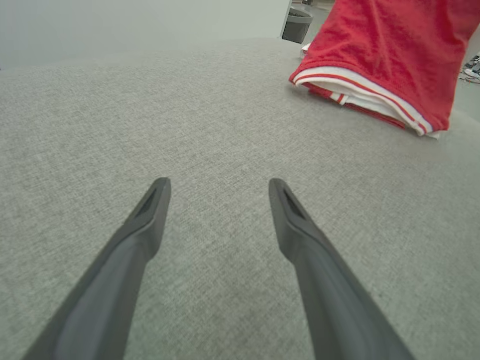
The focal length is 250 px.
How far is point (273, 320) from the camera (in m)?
0.10
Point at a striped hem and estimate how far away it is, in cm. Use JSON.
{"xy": [362, 90], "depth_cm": 24.1}
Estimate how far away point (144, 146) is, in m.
0.16
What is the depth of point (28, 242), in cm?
10.3
